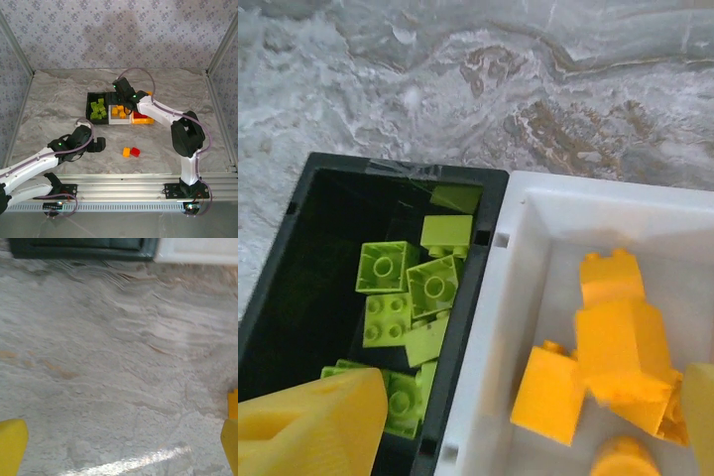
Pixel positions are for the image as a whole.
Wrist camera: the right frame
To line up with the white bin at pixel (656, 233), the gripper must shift right.
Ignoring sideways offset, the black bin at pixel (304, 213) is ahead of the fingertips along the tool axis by 4.9 inches.
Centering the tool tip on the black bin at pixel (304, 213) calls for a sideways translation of 4.8 inches to the left.
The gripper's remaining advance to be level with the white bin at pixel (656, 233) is 4.1 inches.
